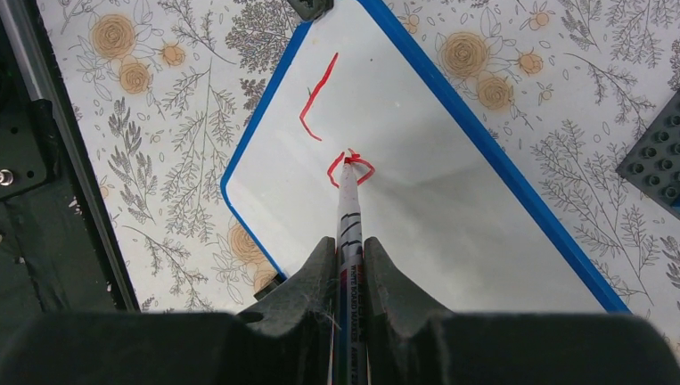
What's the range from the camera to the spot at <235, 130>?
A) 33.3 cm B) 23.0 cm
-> A
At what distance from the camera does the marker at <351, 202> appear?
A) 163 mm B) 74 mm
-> A
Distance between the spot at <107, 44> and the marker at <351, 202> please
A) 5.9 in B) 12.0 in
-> B
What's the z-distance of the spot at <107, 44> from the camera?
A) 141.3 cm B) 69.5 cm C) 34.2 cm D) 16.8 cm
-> C
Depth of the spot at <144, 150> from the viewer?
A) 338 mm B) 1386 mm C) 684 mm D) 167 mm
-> A
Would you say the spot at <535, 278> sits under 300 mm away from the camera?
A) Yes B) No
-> A
